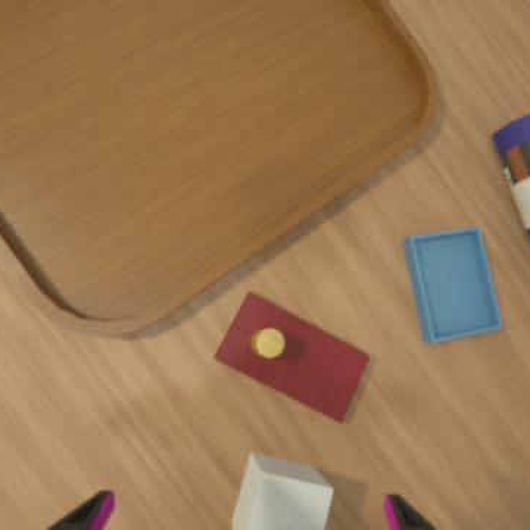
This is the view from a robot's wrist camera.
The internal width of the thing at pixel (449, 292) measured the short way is 1.8 inches.
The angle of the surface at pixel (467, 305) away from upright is 90°.
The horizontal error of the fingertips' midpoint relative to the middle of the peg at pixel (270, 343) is 1.9 inches.
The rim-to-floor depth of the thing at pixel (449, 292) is 0.3 inches.
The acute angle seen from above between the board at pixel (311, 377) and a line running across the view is 27°.
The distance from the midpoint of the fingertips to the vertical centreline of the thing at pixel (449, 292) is 6.4 inches.
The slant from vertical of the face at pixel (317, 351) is 90°.
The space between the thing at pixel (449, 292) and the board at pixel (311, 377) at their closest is 1.6 inches.
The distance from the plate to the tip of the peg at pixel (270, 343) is 0.8 inches.
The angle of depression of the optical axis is 77°.
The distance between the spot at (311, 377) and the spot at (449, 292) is 4.2 inches.
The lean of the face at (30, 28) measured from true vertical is 90°.
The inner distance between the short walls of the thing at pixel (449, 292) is 2.4 inches.
